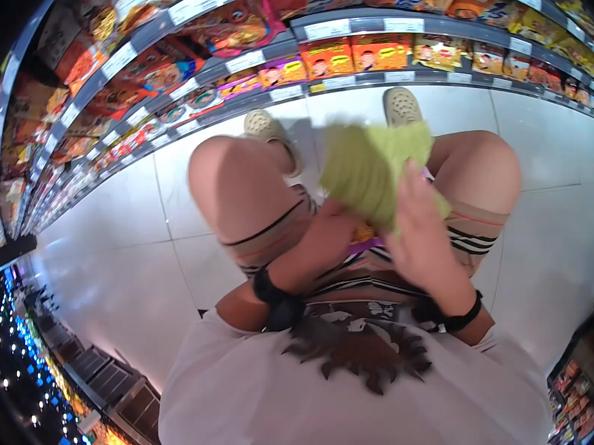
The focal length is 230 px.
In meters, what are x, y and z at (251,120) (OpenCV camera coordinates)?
(-0.171, -0.371, 0.760)

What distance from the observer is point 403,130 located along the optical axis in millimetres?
251

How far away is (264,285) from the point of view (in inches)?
12.27

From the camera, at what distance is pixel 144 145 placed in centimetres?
76.7

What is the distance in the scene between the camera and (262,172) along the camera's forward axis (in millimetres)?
395

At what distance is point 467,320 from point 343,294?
0.228m

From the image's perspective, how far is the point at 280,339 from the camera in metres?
0.275

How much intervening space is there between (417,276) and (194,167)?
0.366 m

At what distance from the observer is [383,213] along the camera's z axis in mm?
219

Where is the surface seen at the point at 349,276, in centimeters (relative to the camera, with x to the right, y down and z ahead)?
(10.1, 10.6, 42.7)

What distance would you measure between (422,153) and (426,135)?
0.091 ft

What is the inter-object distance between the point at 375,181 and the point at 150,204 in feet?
3.901

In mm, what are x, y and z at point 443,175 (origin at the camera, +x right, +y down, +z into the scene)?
(255, -83, 333)

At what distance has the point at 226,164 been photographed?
0.332 meters

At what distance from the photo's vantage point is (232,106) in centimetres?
68.5

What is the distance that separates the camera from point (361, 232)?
0.280 metres

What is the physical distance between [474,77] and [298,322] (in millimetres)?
863

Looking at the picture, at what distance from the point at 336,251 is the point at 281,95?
22.30 inches
